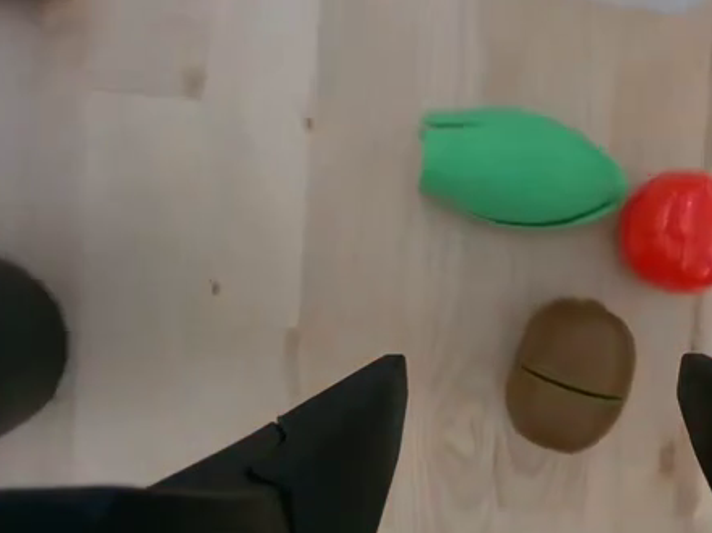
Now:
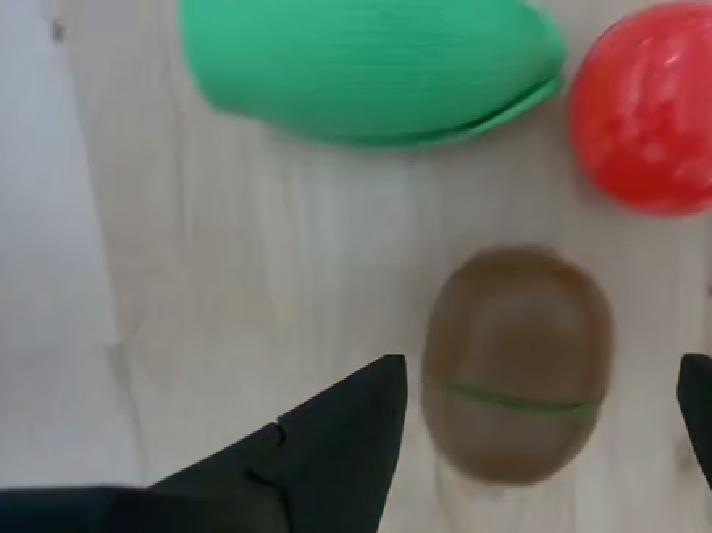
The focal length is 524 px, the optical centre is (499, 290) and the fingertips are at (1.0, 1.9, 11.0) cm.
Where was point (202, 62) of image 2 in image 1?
[430, 167]
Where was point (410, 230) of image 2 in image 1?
[507, 279]
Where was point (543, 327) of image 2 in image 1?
[596, 345]
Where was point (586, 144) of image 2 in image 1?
[631, 243]
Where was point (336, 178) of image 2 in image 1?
[468, 240]
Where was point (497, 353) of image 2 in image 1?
[565, 356]
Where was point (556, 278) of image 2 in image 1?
[605, 319]
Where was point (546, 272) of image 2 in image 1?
[600, 314]
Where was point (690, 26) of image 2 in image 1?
[699, 187]
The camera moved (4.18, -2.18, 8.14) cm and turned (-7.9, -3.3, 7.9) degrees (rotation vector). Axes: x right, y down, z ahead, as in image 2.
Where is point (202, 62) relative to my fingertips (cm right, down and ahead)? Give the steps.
Same point in image 1: (430, 167)
Lens distortion: small
Without the rotation = (430, 167) rotated by (7.9, 3.3, -7.9) degrees = (436, 98)
Disparity in x = 436 - 202 = 234 px
Pixels from centre = 436 - 499 = -63 px
Depth = (focal length * move right - pixels from centre * move ahead) / disparity = (524 * 4.18 - (-63) * 8.14) / 234 = (2190.32 - (-512.82)) / 234 = 2703.14 / 234 = 11.6 cm
Right of the camera = (x - centre x) * depth / focal length = (202 - 499) * 11.6 / 524 = -6.6 cm
Down from the camera = (y - centre y) * depth / focal length = (62 - 290) * 11.6 / 524 = -5.0 cm
Offset = (right, down, depth) - fingertips = (-6.6, -5.0, 11.6) - (1.0, 1.9, 11.0) = (-7.6, -6.9, 0.6) cm
If I closed now, would that point be between the fingertips? no
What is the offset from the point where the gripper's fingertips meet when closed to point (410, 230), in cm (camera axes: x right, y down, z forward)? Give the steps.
Same point in image 1: (507, 279)
Lens distortion: small
Without the rotation = (507, 279) rotated by (7.9, 3.3, -7.9) degrees = (531, 203)
Disparity in x = 531 - 410 = 121 px
Pixels from centre = 531 - 499 = 32 px
Depth = (focal length * move right - pixels from centre * move ahead) / disparity = (524 * 4.18 - 32 * 8.14) / 121 = (2190.32 - 260.48) / 121 = 1929.84 / 121 = 15.9 cm
Right of the camera = (x - centre x) * depth / focal length = (410 - 499) * 15.9 / 524 = -2.7 cm
Down from the camera = (y - centre y) * depth / focal length = (230 - 290) * 15.9 / 524 = -1.8 cm
Offset = (right, down, depth) - fingertips = (-2.7, -1.8, 15.9) - (1.0, 1.9, 11.0) = (-3.7, -3.7, 4.9) cm
If I closed now, would that point be between the fingertips? no
